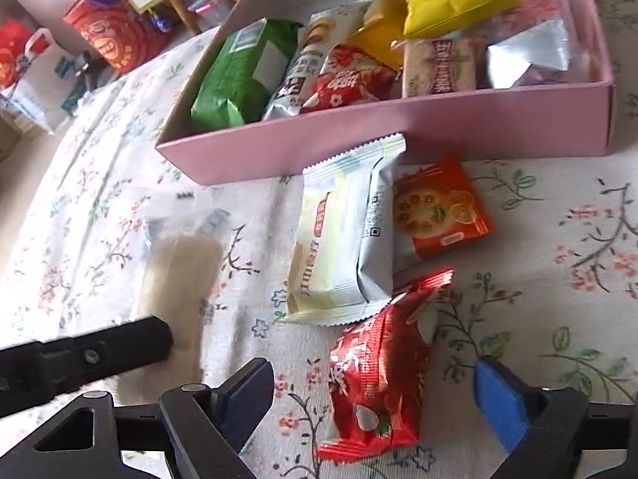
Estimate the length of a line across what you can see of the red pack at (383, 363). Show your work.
Physical span ≈ 3.5 cm
Endpoints: (331, 353), (425, 372)
Span in pixels = √((425 − 331)² + (372 − 353)²) = 96 px
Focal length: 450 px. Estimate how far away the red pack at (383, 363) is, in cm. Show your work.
Depth = focal length × physical span ÷ span in pixels = 450 × 3.5 ÷ 96 = 16.4 cm
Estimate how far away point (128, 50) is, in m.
1.229
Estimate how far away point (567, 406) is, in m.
0.083
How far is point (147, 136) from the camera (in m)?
0.349
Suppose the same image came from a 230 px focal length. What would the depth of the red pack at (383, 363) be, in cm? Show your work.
Depth = focal length × physical span ÷ span in pixels = 230 × 3.5 ÷ 96 = 8.4 cm
